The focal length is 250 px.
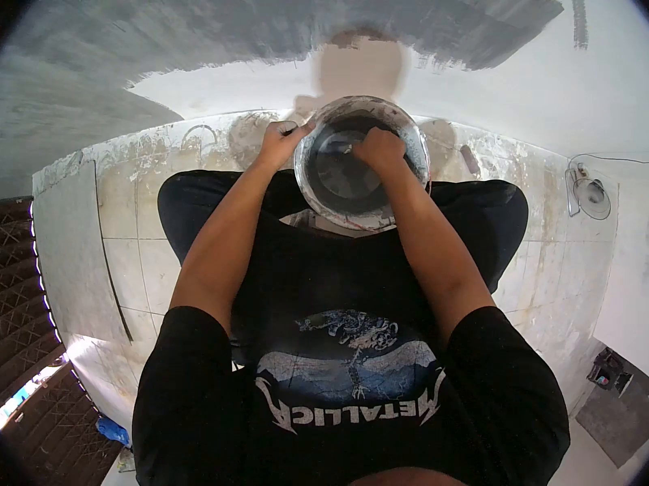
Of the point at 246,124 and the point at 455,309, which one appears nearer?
the point at 455,309

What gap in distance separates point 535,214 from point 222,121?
1573mm

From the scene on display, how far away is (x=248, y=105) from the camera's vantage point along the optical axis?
855 millimetres

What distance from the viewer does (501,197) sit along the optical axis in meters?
0.400

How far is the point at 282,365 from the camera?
26.0cm

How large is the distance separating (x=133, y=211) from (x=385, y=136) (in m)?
1.178

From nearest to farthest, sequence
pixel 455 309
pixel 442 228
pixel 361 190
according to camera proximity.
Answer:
1. pixel 455 309
2. pixel 442 228
3. pixel 361 190

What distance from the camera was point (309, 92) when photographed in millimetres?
752

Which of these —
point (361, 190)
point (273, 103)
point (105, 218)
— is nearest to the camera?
point (361, 190)

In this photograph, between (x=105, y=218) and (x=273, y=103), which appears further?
(x=105, y=218)

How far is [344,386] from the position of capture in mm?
240

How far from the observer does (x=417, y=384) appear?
0.724 ft

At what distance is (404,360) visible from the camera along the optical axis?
257 mm

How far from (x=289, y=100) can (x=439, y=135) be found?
2.052 feet

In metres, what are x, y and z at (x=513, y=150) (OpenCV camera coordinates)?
(0.926, -0.456, 0.901)

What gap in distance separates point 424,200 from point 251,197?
0.286 metres

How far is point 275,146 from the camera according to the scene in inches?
16.83

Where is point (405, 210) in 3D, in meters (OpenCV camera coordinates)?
(0.131, -0.053, 0.387)

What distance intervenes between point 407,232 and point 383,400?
25.9cm

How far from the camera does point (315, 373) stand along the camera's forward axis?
26.1cm

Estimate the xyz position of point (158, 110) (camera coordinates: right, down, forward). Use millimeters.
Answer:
(-690, -538, 748)

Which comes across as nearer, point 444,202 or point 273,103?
point 444,202

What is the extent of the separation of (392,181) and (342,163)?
0.303 m
